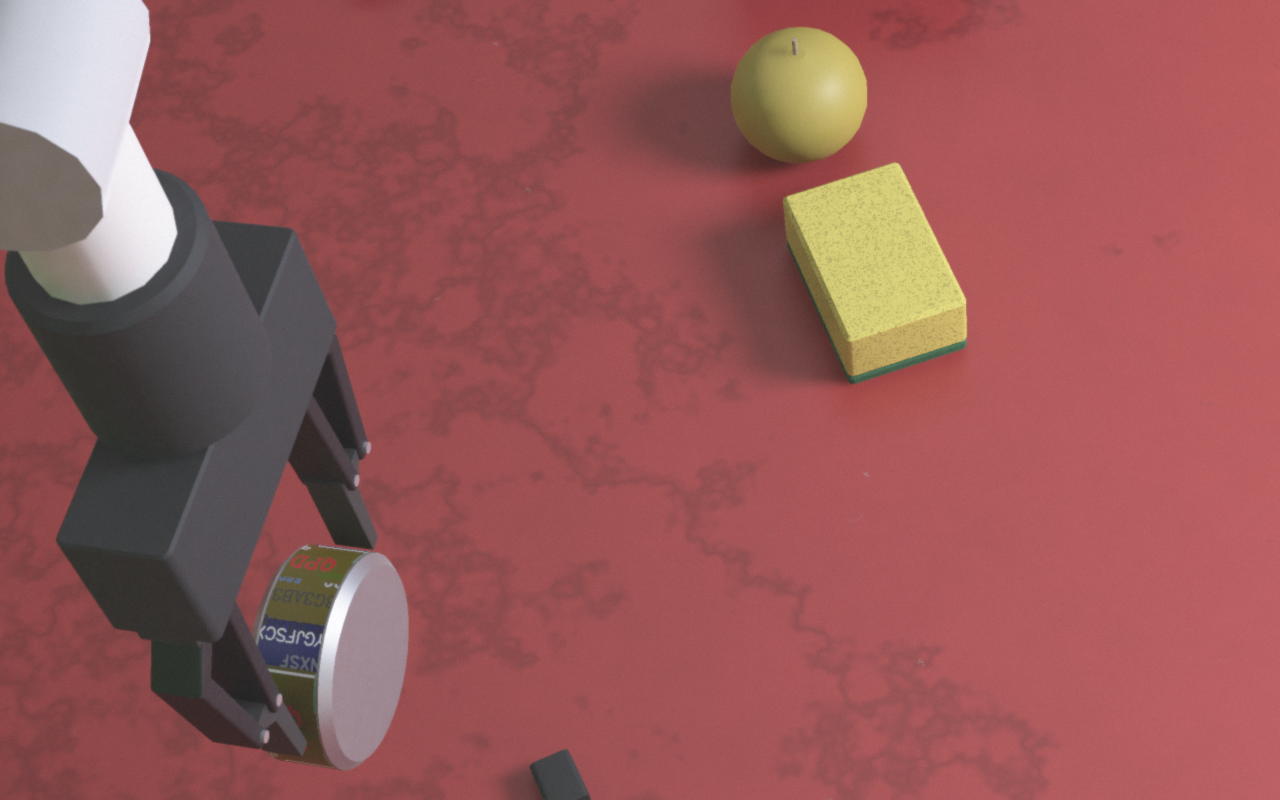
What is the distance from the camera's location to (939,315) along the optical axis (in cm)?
125.7

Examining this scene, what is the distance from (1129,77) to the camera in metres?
1.369

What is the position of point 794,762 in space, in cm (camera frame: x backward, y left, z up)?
(-117.4, -6.7, -15.6)

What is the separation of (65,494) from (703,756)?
33.9cm

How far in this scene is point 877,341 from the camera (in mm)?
1258

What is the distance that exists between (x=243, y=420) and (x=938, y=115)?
1.887 ft

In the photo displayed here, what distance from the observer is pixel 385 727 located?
1078 millimetres

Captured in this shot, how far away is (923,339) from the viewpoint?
1.268 meters

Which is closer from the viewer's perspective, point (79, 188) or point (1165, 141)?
point (79, 188)

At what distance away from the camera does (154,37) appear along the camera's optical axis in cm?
145.3

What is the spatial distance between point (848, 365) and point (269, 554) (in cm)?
28.3

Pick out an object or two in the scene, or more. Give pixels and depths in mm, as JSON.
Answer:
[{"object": "can", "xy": [335, 649], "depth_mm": 1019}]

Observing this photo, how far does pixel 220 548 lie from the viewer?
0.902 m

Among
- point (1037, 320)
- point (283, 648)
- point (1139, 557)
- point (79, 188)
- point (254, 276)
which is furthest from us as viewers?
point (1037, 320)

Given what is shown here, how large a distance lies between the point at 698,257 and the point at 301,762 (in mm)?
388

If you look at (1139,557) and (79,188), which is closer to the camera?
(79,188)

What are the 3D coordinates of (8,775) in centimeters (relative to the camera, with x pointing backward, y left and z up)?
(-121.0, 28.1, -16.7)

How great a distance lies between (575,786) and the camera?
3.824 ft
